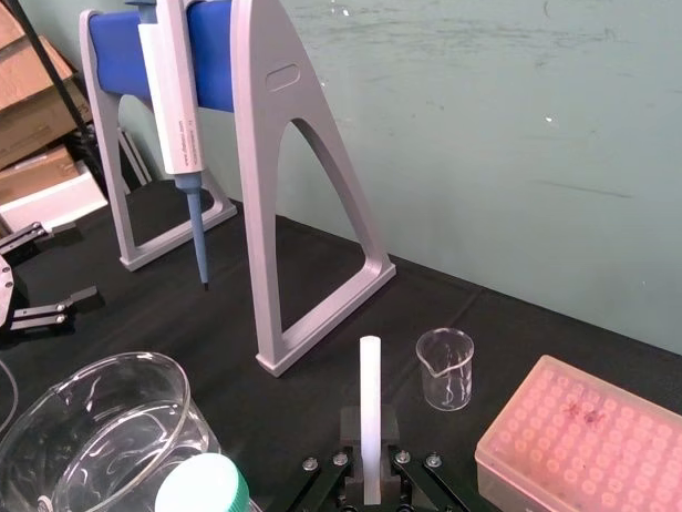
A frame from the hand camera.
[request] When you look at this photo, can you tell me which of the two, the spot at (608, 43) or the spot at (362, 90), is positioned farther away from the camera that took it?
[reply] The spot at (362, 90)
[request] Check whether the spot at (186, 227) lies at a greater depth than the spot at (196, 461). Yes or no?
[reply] Yes
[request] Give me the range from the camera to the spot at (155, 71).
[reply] 30.0 cm
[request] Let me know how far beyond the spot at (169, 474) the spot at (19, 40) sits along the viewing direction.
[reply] 119.3 cm
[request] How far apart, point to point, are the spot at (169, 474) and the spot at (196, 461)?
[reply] 1.1 cm
